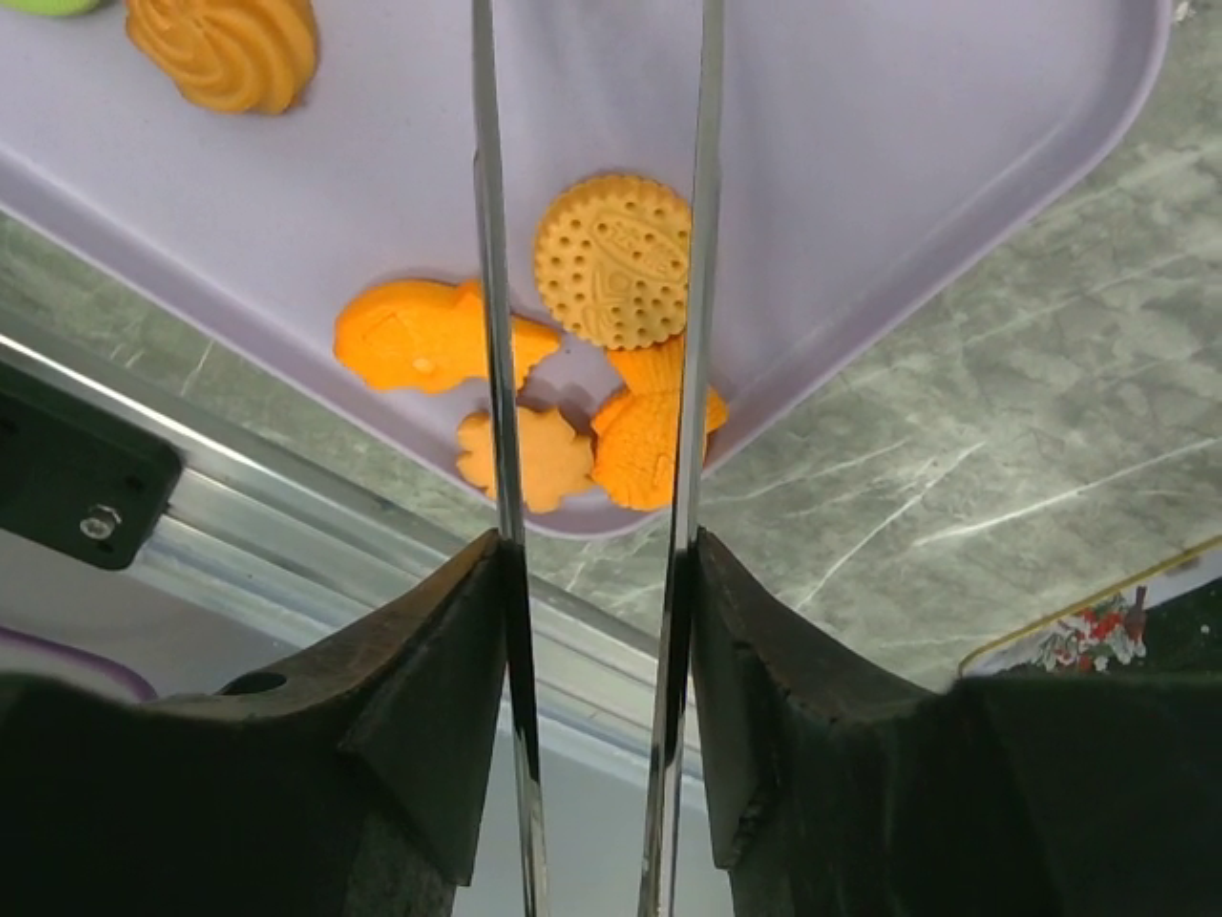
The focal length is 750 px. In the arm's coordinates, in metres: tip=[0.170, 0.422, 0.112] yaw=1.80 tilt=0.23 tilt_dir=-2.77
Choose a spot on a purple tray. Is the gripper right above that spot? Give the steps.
Purple tray: pixel (902, 132)
Where the gripper would land: (619, 347)
Gap right in the picture ~ 0.070 m
Gap up in the picture ~ 0.055 m
Picture right, in the arm's axes = (cos(yaw), sin(yaw)) = (cos(1.80), sin(1.80)) = (-0.227, 0.974)
Picture up, in the arm's axes = (-sin(yaw), cos(yaw)) = (-0.974, -0.227)
Move = gap right * picture right + gap up * picture up = 0.070 * (-0.227, 0.974) + 0.055 * (-0.974, -0.227) = (-0.069, 0.056) m
Target = tip + move = (0.170, 0.422) + (-0.069, 0.056) = (0.101, 0.478) m
Distance to move = sqrt((-0.069)**2 + 0.056**2) = 0.089 m
Lined up (within 0.02 m)? 0.089 >= 0.02, so no
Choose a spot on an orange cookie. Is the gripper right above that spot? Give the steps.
Orange cookie: pixel (613, 234)
Where the gripper would land: (619, 347)
Gap right in the picture ~ -0.001 m
Gap up in the picture ~ 0.033 m
Picture right, in the arm's axes = (cos(yaw), sin(yaw)) = (cos(1.80), sin(1.80)) = (-0.227, 0.974)
Picture up, in the arm's axes = (-sin(yaw), cos(yaw)) = (-0.974, -0.227)
Move = gap right * picture right + gap up * picture up = -0.001 * (-0.227, 0.974) + 0.033 * (-0.974, -0.227) = (-0.032, -0.008) m
Target = tip + move = (0.170, 0.422) + (-0.032, -0.008) = (0.138, 0.414) m
Distance to move = sqrt((-0.032)**2 + (-0.008)**2) = 0.033 m
Lined up (within 0.02 m)? 0.033 >= 0.02, so no
